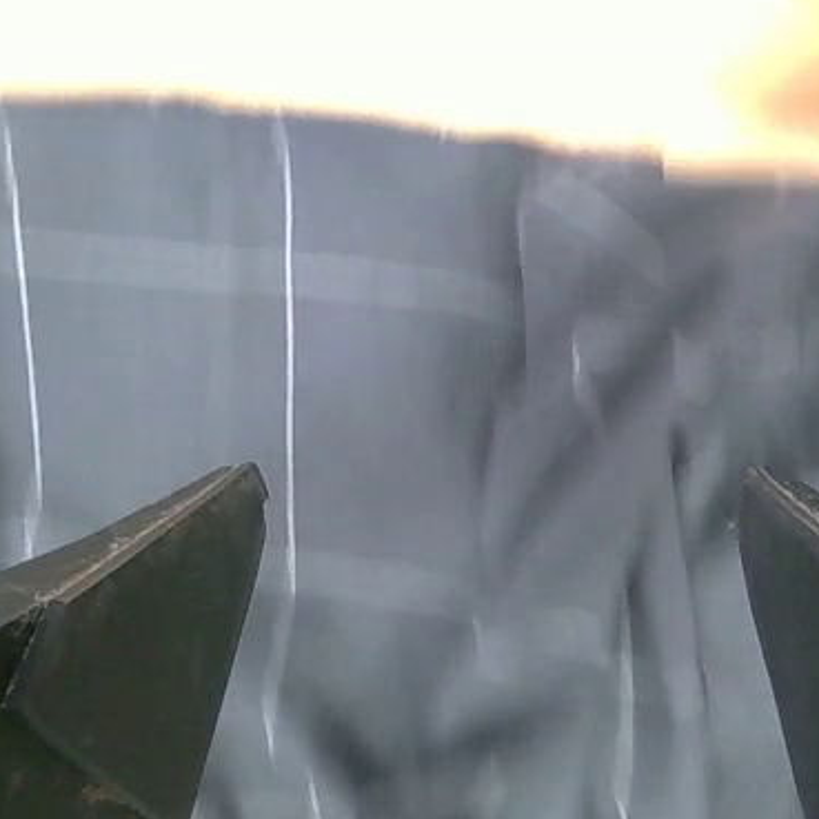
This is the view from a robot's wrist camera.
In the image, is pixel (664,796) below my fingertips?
Yes

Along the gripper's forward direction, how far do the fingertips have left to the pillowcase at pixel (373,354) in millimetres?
89 mm

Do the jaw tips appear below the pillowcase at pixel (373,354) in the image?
Yes

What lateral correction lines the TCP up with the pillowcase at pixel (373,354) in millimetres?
Left by 41 mm

